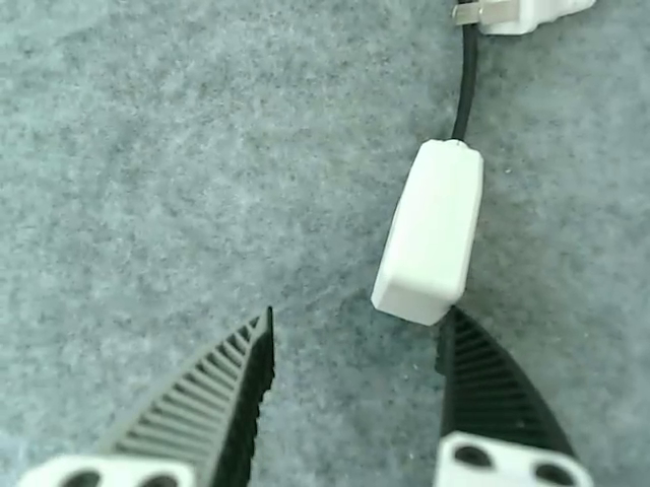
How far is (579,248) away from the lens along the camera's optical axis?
0.523 feet

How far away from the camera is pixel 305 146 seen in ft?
0.529

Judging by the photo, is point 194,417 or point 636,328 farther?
point 636,328

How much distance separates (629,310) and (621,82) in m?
0.082

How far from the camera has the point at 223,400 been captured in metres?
0.091

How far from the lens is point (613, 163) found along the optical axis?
16.3 cm

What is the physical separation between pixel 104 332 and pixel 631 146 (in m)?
0.194

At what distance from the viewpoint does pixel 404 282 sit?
123mm

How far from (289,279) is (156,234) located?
0.048 m

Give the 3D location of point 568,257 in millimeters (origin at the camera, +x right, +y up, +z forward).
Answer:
(85, -4, 159)

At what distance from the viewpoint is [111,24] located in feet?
0.539

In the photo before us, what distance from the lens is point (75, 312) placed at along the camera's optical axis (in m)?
0.154

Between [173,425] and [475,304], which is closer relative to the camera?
[173,425]

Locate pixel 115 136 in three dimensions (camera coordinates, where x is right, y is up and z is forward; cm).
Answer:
(-7.2, 3.8, 16.0)

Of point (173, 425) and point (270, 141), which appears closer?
point (173, 425)

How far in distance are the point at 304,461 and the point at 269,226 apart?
3.07 inches

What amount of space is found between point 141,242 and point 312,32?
0.096 m

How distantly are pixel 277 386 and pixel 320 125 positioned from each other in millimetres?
91

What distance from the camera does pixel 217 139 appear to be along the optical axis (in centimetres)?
16.1

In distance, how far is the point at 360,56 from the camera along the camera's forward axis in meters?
0.166

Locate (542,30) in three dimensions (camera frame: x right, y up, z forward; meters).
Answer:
(0.080, 0.078, 0.168)
